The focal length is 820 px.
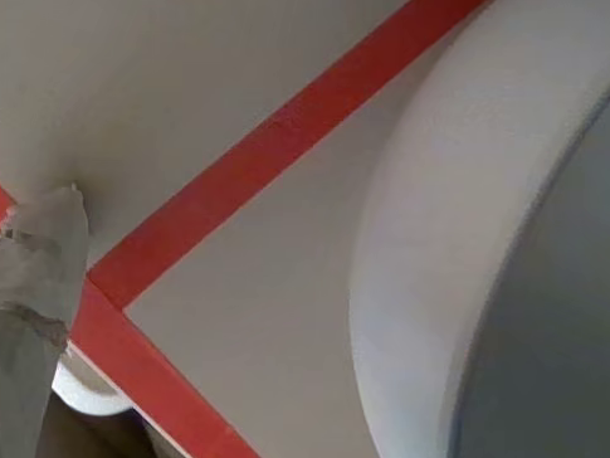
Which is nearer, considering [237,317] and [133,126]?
[133,126]

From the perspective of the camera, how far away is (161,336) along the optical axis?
0.471ft

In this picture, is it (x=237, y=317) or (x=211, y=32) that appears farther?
(x=237, y=317)

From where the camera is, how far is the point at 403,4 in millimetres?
139

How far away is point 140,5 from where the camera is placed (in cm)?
12.3

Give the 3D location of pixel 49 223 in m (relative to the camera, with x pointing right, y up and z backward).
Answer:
(-0.037, 0.001, -0.119)

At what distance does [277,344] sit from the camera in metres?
0.15

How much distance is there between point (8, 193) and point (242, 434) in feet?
0.22

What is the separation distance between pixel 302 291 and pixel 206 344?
0.066 feet

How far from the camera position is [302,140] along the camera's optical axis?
0.459ft

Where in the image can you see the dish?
(479, 184)

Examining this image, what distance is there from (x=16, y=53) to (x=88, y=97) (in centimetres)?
1.2

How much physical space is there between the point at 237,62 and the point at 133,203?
0.092 ft

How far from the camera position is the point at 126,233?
0.13 m

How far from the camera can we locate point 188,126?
0.432 ft

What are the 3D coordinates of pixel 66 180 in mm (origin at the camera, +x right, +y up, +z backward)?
(-37, 7, -126)

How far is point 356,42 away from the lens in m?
0.14
